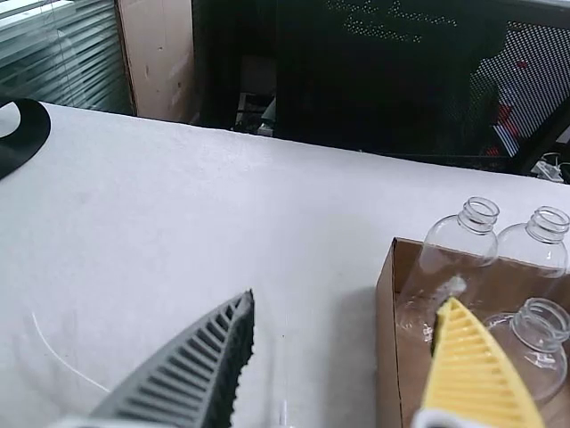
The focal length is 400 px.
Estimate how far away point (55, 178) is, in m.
0.471
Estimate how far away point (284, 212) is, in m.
0.458
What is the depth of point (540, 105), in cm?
66.3
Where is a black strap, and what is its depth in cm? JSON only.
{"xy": [19, 146], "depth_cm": 50.1}
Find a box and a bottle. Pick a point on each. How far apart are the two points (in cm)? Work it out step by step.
Box: at (404, 360), depth ≈ 32.9 cm
Bottle: at (442, 272), depth ≈ 31.2 cm
Offset in the image plane ≈ 7.8 cm
Depth offset = 32.9 − 31.2 = 1.7 cm
Straight-line distance = √(offset in the image plane² + depth offset²) = √(7.8² + 1.7²) = 8.0 cm
